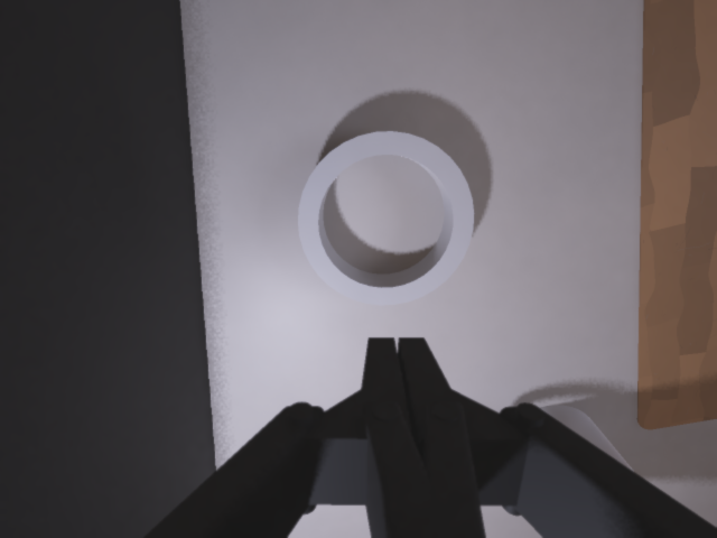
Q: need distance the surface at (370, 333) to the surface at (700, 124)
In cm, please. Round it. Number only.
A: 23
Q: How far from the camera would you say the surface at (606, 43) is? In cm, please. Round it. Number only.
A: 19
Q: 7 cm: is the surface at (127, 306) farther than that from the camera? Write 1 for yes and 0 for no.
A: 1
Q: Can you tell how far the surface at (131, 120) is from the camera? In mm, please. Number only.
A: 155
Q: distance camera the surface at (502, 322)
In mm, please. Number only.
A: 244
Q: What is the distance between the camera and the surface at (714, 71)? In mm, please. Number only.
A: 191
